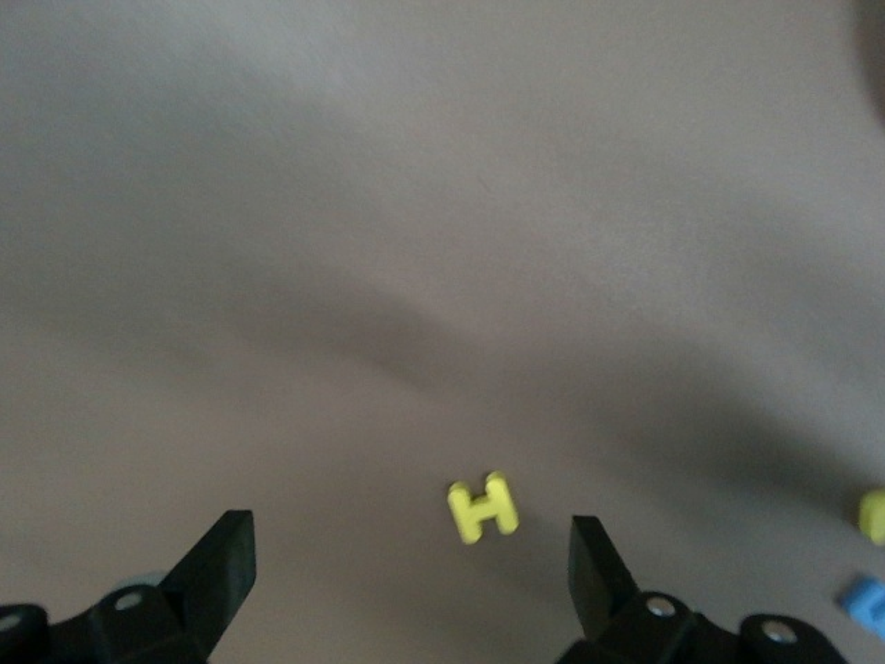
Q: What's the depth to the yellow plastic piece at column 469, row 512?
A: 27.9 cm
